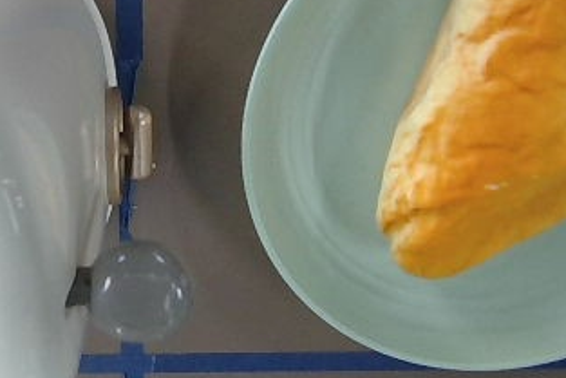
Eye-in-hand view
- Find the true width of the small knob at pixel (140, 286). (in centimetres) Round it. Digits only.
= 2
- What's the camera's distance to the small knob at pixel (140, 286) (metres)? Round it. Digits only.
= 0.18
